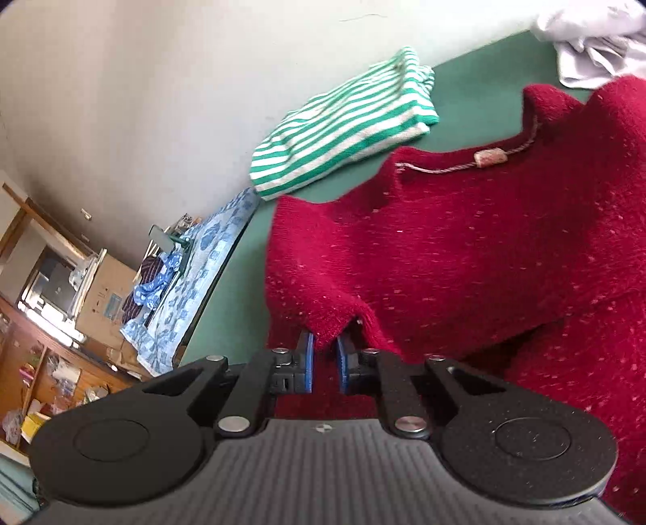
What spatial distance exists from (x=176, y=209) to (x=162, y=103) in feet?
1.318

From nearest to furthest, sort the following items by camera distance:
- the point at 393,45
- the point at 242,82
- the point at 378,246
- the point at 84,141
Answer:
the point at 378,246
the point at 393,45
the point at 242,82
the point at 84,141

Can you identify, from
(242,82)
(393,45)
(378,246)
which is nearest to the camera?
(378,246)

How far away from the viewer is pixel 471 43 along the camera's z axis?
0.973 ft

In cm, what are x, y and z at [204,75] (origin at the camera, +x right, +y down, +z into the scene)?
(-24.1, -38.4, 47.7)

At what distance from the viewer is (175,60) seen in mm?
452

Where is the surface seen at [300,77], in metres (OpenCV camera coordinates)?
(-0.042, -0.323, 0.438)

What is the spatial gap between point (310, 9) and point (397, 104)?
0.273 meters

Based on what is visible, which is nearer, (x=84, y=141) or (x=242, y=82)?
(x=242, y=82)

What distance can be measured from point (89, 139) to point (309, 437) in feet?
3.793

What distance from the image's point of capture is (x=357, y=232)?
0.205 metres

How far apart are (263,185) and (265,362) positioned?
317mm

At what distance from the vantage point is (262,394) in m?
0.069

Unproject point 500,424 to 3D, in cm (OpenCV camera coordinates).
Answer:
(3.8, 3.4, 5.1)

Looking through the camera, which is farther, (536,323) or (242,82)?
(242,82)

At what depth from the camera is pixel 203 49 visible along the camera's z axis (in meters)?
0.426

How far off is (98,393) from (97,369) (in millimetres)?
236

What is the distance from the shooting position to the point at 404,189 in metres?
0.198

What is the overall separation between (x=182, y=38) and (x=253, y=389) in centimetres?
63.4

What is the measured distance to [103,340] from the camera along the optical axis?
36.55 inches

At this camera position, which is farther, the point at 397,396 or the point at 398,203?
the point at 398,203

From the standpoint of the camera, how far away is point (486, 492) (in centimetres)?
3.5

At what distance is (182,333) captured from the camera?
467 millimetres
